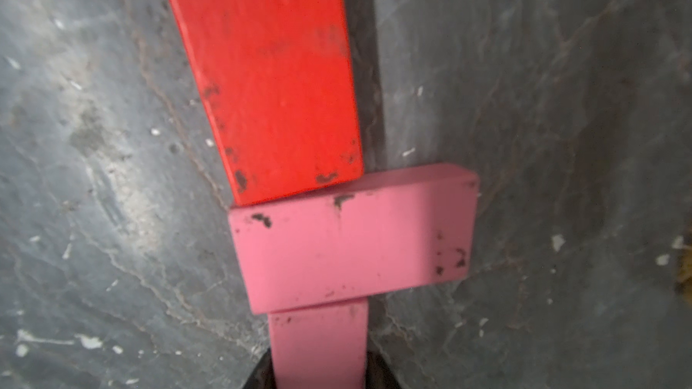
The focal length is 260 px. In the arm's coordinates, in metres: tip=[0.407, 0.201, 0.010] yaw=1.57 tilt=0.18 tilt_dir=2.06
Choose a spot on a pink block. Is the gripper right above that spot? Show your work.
Pink block: at (319, 383)
Where the gripper would land: (326, 363)
Error right in the image ≈ -0.004 m
Error up in the image ≈ 0.009 m (measured in the arm's xy plane; from this camera angle, the point appears below the landing spot)
Image right, in the arm's axes = (cos(yaw), sin(yaw)) = (cos(1.57), sin(1.57)) = (0.001, 1.000)
Image up, in the arm's axes = (-sin(yaw), cos(yaw)) = (-1.000, 0.001)
Move = error right × image right + error up × image up = -0.004 × (0.001, 1.000) + 0.009 × (-1.000, 0.001) = (-0.009, -0.004) m
Target = tip + move = (0.407, 0.201) + (-0.009, -0.004) = (0.398, 0.197) m
Distance to move = √((-0.009)² + (-0.004)²) = 0.010 m
Lined up (within 0.02 m)? 0.010 < 0.02, so yes
